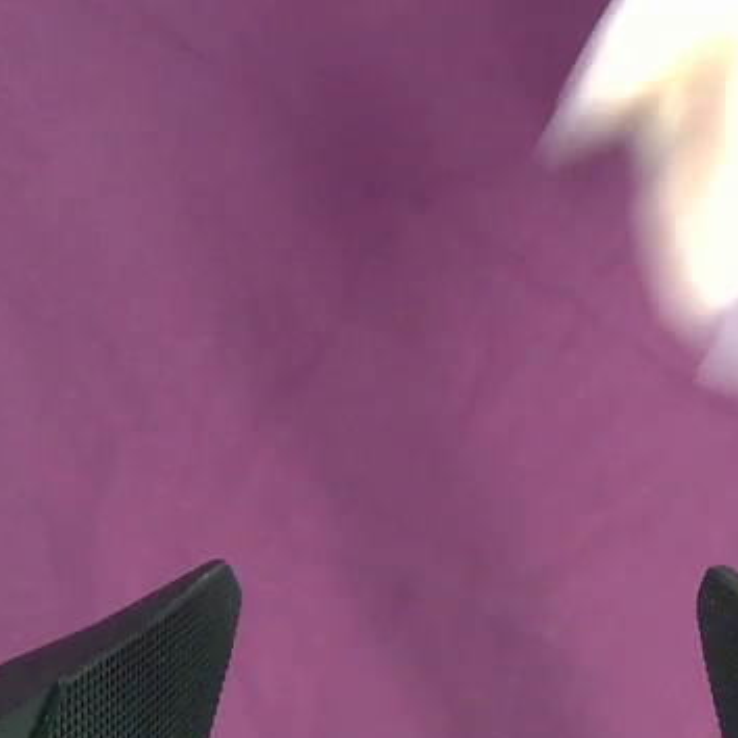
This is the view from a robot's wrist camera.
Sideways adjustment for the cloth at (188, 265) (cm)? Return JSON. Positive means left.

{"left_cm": 12.1}

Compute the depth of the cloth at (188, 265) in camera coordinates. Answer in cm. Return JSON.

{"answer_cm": 34.6}

